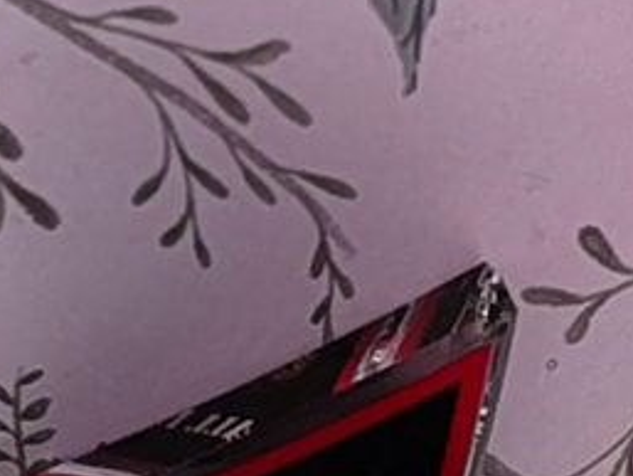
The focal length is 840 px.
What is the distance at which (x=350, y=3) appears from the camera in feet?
0.239

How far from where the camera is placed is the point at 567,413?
0.098 m

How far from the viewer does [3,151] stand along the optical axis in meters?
0.073

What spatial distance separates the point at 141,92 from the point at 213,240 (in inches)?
0.64

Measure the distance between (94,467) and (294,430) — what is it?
0.075ft

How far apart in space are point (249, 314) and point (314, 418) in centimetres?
1.2

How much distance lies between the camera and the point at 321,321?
87 mm

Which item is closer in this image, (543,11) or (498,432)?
(543,11)

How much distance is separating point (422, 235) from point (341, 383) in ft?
0.055

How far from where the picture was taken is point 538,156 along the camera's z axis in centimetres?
8.3

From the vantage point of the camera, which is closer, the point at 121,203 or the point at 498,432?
the point at 121,203

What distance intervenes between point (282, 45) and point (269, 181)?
0.013 meters

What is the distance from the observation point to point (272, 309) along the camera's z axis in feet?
0.279

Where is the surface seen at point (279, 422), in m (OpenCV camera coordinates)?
(-0.003, 0.019, 0.084)

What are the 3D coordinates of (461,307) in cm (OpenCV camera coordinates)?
(1.5, 0.7, 8.5)

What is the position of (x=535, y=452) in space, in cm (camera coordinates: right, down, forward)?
(2.7, 2.7, 10.0)

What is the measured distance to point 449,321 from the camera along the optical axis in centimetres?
8.5

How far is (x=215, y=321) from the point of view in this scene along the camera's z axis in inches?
3.33

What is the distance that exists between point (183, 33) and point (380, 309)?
0.115ft

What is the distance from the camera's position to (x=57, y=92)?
72 millimetres

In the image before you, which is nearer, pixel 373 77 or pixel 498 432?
pixel 373 77
